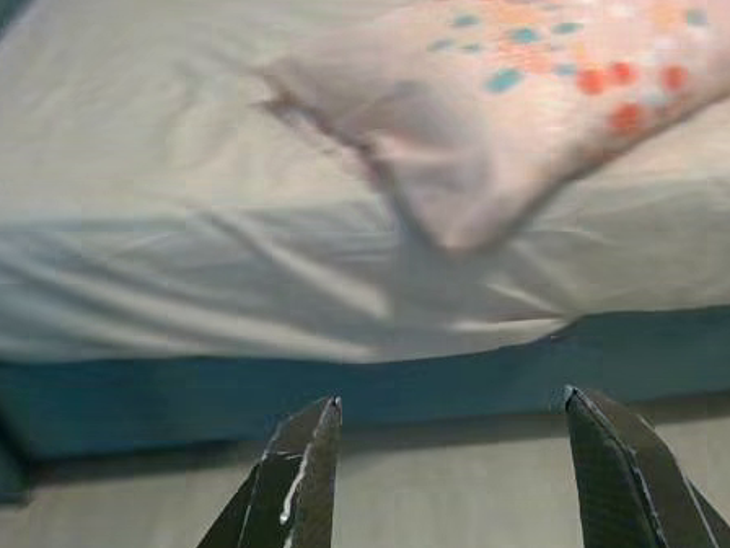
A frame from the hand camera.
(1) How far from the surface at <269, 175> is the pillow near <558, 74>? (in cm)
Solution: About 31.5 cm.
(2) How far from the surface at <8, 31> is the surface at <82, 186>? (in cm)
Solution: About 45.2 cm.
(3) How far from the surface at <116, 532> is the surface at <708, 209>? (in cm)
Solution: About 86.6 cm.
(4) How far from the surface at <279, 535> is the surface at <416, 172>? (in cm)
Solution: About 59.1 cm.
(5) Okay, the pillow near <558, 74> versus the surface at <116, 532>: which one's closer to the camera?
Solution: The pillow near <558, 74>.
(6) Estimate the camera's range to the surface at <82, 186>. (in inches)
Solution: About 28.6 in.
